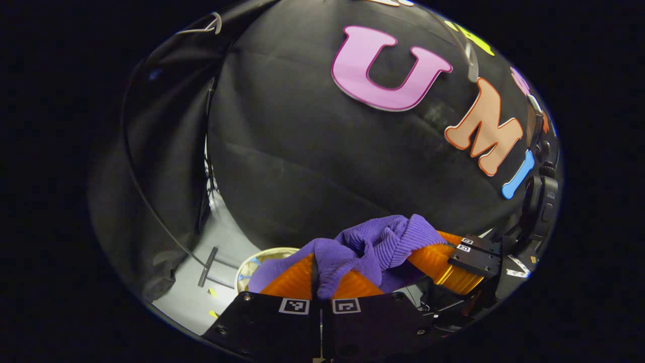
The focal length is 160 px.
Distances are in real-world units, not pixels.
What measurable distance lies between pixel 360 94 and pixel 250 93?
319mm

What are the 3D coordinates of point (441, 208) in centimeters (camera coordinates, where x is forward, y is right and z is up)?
(47.0, 44.4, -9.3)

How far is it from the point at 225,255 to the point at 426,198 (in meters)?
1.194

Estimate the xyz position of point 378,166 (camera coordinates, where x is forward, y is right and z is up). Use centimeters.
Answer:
(43.9, 16.3, 6.4)

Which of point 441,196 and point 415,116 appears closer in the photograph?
point 415,116

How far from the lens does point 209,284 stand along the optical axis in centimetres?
66.9

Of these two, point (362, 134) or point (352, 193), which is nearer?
point (362, 134)

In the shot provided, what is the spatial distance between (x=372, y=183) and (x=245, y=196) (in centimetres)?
51.6

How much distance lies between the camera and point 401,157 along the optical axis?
1.322ft

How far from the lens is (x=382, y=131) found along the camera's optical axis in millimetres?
376

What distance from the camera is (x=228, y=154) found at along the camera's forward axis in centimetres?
53.6

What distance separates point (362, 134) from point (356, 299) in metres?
0.410

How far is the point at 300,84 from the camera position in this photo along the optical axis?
341 mm

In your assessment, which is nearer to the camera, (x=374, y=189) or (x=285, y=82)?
(x=285, y=82)

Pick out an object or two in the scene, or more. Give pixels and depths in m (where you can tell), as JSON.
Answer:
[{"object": "grey floor", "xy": [191, 298]}, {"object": "purple knitted garment", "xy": [372, 247]}, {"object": "small square black-and-white marker", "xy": [295, 306], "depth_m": 0.059}, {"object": "laundry hamper", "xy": [261, 254]}]

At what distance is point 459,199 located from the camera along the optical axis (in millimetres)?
428

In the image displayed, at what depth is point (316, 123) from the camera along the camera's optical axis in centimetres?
40.5

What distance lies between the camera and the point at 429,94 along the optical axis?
0.899 ft
